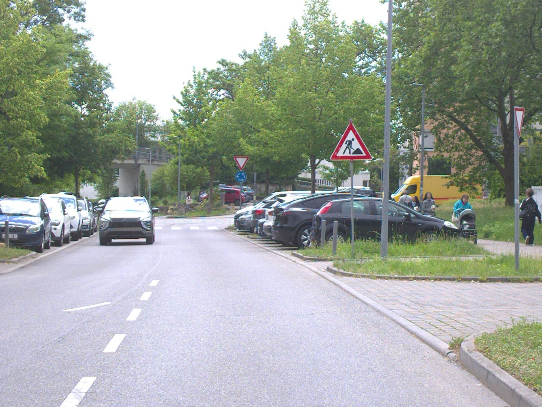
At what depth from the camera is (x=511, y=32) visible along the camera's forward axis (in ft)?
154

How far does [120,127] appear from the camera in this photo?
58.8 m

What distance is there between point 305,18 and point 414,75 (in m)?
15.3

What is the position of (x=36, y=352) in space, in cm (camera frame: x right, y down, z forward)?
(-220, 139, 1094)

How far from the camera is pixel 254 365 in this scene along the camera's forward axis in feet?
33.1

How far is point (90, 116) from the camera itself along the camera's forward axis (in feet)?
184

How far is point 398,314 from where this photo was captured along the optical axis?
46.4ft

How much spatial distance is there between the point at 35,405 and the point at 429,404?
2795 millimetres

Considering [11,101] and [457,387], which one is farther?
[11,101]

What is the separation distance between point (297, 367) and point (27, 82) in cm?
1908

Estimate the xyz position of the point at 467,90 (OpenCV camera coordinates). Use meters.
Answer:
(9.31, -5.32, 54.73)

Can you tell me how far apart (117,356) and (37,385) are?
1688 mm

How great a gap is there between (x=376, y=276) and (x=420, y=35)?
4424 centimetres

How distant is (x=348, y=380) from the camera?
30.6 ft

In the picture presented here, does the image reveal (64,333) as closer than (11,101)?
Yes

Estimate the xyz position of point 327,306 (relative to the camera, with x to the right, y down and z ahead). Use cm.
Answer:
(76, 138, 1564)

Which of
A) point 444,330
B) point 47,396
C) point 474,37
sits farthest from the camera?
point 474,37

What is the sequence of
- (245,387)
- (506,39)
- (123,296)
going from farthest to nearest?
(506,39) > (123,296) > (245,387)

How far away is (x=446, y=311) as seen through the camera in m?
14.6

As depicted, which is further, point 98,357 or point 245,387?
point 98,357

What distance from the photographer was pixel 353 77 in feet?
145

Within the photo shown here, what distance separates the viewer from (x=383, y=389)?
348 inches

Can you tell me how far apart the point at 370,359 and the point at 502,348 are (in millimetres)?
1204
